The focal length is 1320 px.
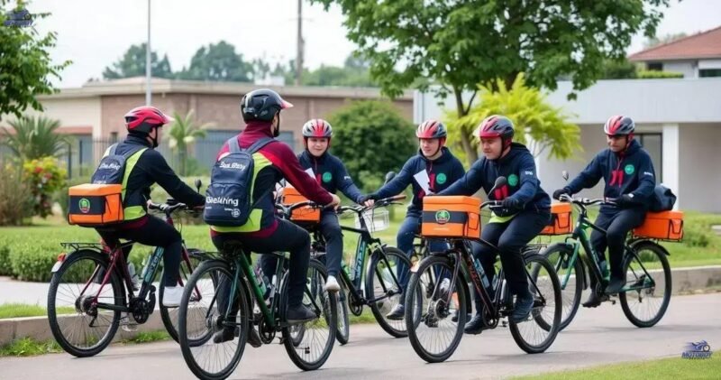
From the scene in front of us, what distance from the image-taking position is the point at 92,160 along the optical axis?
4278cm

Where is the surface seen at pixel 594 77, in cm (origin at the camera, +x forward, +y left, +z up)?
(2717, -483, 233)

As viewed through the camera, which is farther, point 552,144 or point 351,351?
point 552,144

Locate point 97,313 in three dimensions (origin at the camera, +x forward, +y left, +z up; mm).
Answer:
(10211, 2039, -958)

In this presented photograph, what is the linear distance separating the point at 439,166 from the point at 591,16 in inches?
600

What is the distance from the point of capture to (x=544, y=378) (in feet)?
27.9

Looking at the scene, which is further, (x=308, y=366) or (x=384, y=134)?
(x=384, y=134)

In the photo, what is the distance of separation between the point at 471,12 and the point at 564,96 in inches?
728

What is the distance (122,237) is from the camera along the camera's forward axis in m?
10.3

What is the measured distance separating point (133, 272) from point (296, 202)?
168cm

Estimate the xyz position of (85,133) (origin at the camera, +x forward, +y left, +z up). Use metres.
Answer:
(56.50, 11.82, 2.44)

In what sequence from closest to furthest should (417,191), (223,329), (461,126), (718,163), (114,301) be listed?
(223,329)
(114,301)
(417,191)
(461,126)
(718,163)

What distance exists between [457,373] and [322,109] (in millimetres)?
50405

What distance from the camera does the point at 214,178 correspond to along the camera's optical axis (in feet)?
28.3

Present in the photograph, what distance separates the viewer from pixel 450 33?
1005 inches

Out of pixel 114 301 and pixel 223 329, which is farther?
pixel 114 301

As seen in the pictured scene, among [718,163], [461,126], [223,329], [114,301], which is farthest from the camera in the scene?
[718,163]

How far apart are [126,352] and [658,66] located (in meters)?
47.5

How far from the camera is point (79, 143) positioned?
130 ft

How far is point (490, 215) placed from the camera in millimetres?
11859

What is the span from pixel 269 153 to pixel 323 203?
0.67m

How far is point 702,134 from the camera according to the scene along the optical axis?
144 ft

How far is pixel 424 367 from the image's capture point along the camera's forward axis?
9789mm
